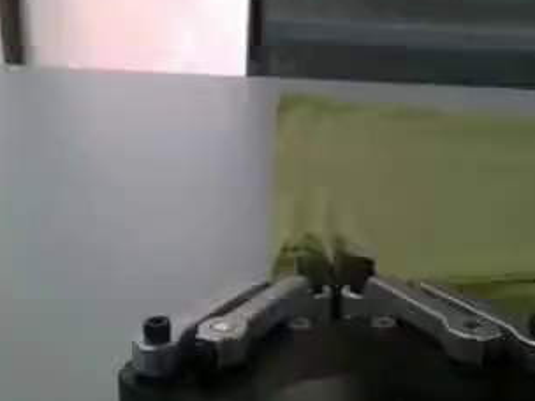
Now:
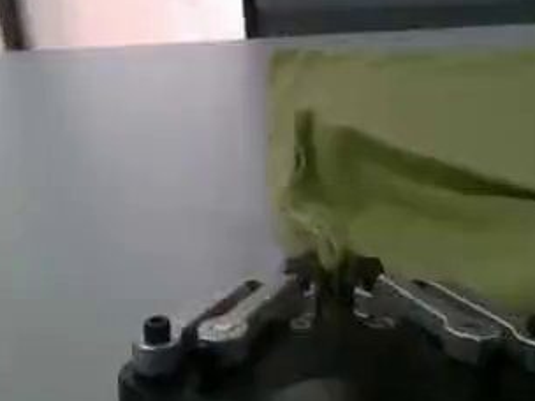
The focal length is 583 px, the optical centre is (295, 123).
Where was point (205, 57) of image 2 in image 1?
[215, 92]
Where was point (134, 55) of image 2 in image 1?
[144, 83]
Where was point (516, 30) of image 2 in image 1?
[522, 95]
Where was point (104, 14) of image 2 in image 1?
[106, 21]
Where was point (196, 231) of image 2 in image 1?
[204, 290]
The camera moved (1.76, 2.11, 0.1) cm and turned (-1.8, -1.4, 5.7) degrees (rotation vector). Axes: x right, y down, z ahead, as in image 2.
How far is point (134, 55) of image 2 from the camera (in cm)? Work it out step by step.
Match in image 1: (144, 83)
Lens distortion: small
Corrected for the turn = (144, 83) rotated by (1.8, 1.4, -5.7) degrees = (155, 79)
Shift in y = 79 - 55 = 24 px
Pixels from centre = 79 - 123 = -44 px
Depth = (focal length * move down - pixels from centre * move ahead) / shift = (583 * 2.11 - (-44) * 0.1) / 24 = (1230.13 - (-4.4)) / 24 = 1234.53 / 24 = 51.4 cm
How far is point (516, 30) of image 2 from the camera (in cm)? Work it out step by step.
Match in image 1: (522, 95)
Lens distortion: small
Corrected for the turn = (522, 95) rotated by (1.8, 1.4, -5.7) degrees = (534, 53)
Shift in y = 53 - 30 = 23 px
Pixels from centre = 53 - 123 = -70 px
Depth = (focal length * move down - pixels from centre * move ahead) / shift = (583 * 2.11 - (-70) * 0.1) / 23 = (1230.13 - (-7)) / 23 = 1237.13 / 23 = 53.8 cm
